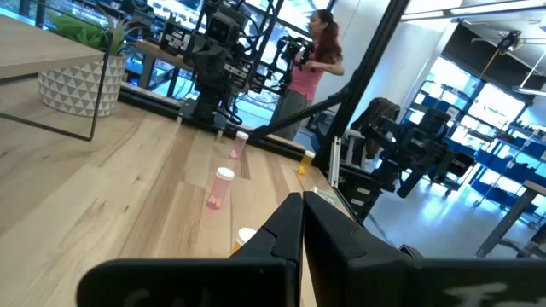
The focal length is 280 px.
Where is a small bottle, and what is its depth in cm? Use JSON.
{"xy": [224, 173], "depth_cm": 40.8}
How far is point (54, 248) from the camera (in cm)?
26.0
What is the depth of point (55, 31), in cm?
47.9
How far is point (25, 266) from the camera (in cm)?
23.5
